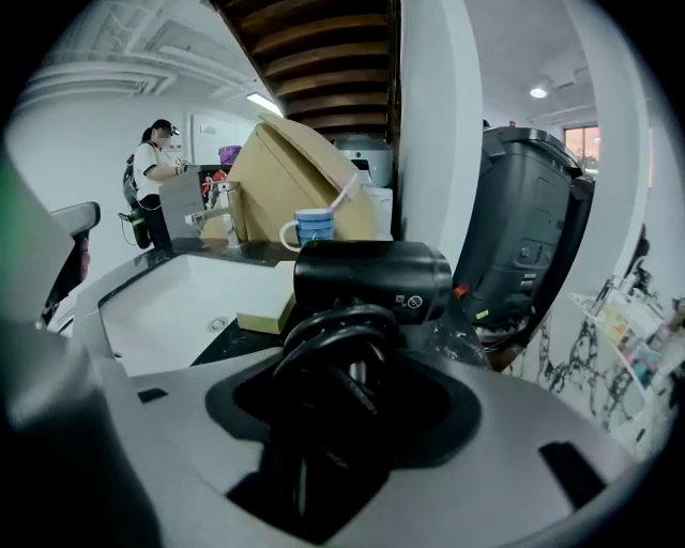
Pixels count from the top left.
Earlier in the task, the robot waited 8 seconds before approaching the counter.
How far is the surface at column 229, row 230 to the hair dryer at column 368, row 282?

40.9 cm.

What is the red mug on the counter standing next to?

The mug is blue rather than red, and it stands beside a black cylindrical object.

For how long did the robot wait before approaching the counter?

The robot waited for 8 seconds.

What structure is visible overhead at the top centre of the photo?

The underside of a wooden staircase

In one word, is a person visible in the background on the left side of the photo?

Yes

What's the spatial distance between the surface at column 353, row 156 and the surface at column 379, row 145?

22.8 cm.

